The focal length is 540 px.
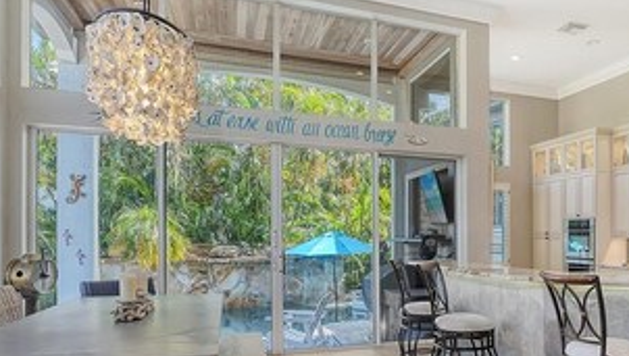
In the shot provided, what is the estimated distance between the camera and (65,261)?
5584 millimetres

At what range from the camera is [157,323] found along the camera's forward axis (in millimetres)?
2762

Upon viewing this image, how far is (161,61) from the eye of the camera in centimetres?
322

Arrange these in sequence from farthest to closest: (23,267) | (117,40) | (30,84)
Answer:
1. (30,84)
2. (23,267)
3. (117,40)

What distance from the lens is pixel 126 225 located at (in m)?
5.59

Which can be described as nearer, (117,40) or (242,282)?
(117,40)

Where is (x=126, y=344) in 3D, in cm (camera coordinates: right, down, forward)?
(-71, 67, 228)

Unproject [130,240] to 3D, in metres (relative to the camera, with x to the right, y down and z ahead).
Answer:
(-1.66, 0.63, 5.57)

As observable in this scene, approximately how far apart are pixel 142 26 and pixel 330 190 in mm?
3171

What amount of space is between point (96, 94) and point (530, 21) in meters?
5.17

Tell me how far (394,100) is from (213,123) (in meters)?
2.01

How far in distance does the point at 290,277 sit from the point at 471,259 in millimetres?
2074

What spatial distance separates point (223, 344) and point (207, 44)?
3.79 meters

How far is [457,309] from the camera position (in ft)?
14.4

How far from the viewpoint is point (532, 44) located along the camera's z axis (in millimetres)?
7137

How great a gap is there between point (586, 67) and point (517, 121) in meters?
1.39

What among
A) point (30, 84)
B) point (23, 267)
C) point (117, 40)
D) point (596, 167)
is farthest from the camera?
point (596, 167)

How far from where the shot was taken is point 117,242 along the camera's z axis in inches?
219

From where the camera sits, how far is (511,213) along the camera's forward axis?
839 centimetres

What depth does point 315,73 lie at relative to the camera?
6.22m

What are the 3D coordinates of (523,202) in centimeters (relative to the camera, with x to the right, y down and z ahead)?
(346, 40, 845)

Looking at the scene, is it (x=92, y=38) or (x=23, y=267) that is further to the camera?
(x=23, y=267)

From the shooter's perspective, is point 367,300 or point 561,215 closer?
point 367,300
